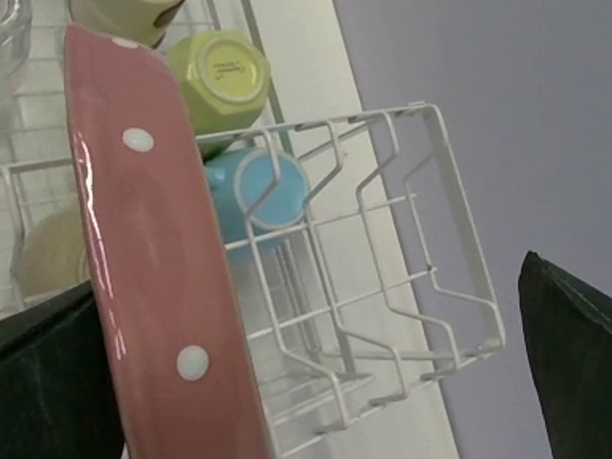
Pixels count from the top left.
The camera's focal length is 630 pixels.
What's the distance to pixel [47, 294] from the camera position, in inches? 15.8 inches.
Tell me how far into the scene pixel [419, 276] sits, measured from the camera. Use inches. 25.5 inches.
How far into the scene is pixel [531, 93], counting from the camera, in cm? 48.9 centimetres.
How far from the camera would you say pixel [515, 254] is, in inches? 21.2 inches.
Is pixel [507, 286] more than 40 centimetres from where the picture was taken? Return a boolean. True
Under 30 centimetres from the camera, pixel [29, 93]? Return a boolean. False
